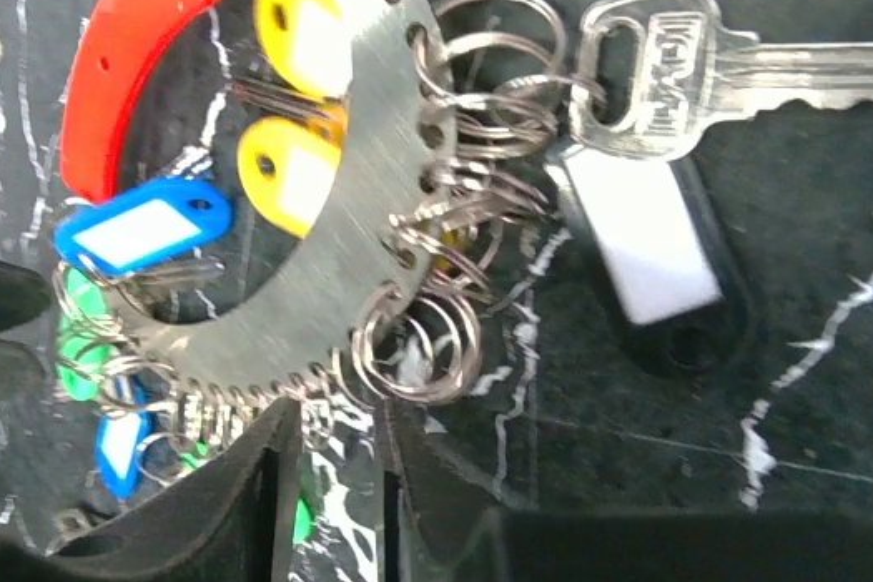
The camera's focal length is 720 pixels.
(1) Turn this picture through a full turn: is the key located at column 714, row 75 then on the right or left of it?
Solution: right
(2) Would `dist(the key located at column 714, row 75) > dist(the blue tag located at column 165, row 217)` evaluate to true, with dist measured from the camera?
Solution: no
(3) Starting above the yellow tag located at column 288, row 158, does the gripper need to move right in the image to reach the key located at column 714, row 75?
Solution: yes
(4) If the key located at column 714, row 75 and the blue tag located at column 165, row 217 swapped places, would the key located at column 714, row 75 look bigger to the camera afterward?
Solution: no
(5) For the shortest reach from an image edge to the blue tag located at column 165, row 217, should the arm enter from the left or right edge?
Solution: left
